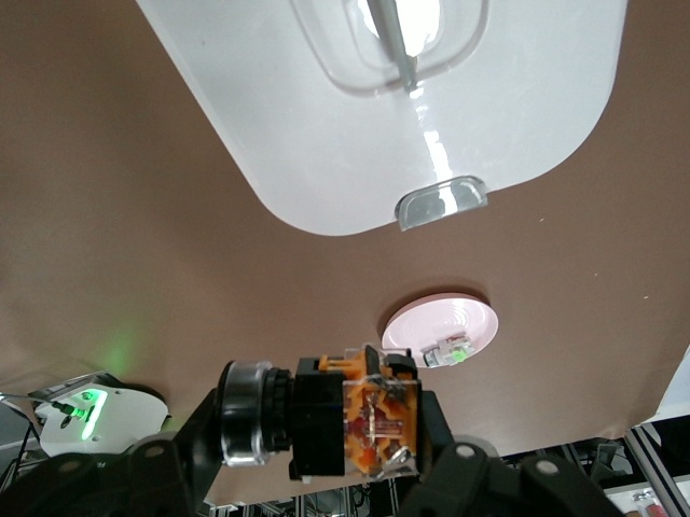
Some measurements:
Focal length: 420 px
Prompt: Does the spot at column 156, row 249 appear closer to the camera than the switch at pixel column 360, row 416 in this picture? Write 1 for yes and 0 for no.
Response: 0

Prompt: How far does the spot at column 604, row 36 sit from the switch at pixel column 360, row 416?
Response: About 24.1 centimetres.

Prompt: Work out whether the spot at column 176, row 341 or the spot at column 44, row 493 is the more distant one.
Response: The spot at column 176, row 341 sits farther back.

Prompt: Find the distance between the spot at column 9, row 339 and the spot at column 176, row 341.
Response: Around 23.0 centimetres.

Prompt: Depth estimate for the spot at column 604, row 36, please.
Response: Looks like 22.8 centimetres.

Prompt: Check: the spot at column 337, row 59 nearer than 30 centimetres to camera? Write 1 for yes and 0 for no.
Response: 1

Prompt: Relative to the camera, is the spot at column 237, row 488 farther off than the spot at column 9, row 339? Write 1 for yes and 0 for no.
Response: 1

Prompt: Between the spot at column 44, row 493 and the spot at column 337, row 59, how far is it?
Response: Approximately 21.9 centimetres.

